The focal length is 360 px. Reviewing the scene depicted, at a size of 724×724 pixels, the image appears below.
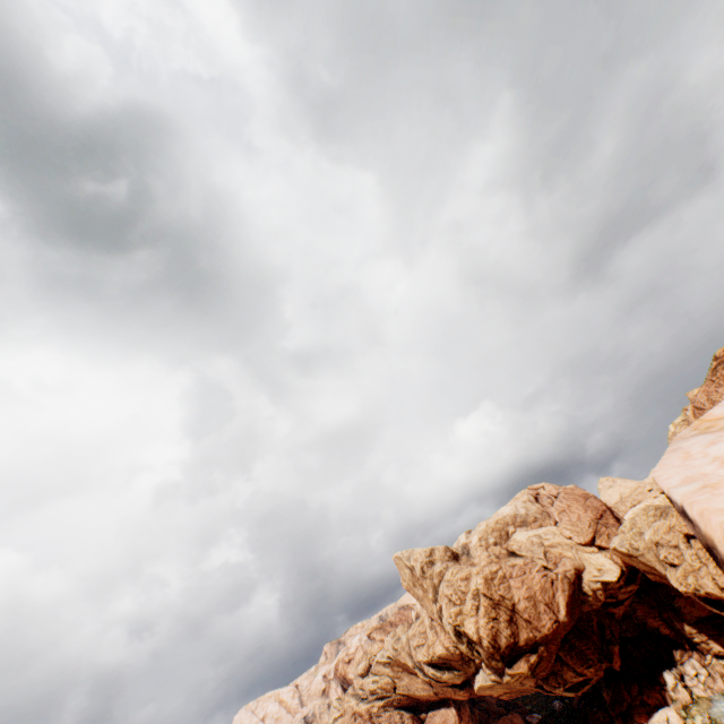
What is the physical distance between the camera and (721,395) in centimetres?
5334

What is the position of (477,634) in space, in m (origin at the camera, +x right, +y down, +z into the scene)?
(19.35, 45.40, 60.41)

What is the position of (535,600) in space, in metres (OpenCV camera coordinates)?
(29.20, 40.04, 60.88)

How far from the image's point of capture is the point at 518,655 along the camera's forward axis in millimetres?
59781

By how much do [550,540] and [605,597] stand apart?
1213cm

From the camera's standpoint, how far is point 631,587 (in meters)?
66.1

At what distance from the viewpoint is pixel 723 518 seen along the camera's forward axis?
5.09 metres

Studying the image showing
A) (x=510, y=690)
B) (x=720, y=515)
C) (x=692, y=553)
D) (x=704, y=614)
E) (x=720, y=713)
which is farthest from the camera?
(x=510, y=690)

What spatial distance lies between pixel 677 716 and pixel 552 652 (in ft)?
71.9

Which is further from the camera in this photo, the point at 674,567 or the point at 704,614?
the point at 704,614

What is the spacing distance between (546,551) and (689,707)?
29534 millimetres

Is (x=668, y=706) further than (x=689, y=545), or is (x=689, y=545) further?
(x=668, y=706)

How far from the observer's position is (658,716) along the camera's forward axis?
198ft

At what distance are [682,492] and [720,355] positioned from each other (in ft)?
236

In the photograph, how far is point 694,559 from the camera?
151 feet

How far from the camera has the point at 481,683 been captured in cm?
7438

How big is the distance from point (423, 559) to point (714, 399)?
188 feet

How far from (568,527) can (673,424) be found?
28905mm

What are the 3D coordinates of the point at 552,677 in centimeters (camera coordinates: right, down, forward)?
(3386, 5597, 6431)

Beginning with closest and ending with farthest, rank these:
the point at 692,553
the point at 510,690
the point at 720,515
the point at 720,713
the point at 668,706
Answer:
the point at 720,515 → the point at 692,553 → the point at 720,713 → the point at 668,706 → the point at 510,690

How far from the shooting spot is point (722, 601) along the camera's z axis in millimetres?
44812

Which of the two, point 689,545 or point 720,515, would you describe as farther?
point 689,545

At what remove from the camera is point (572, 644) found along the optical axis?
64.1 metres
